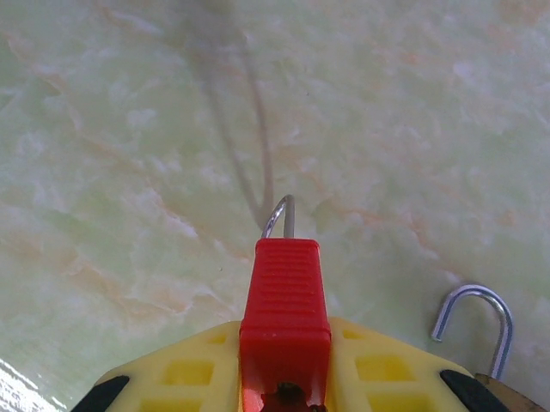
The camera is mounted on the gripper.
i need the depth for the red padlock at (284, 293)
Somewhere near 8.5cm.
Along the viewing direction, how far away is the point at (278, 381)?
7.6cm from the camera.
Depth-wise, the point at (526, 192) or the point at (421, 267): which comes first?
The closer one is the point at (421, 267).
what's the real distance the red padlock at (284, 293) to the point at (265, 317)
approx 1.0cm
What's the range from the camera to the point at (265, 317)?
About 7.7cm from the camera.
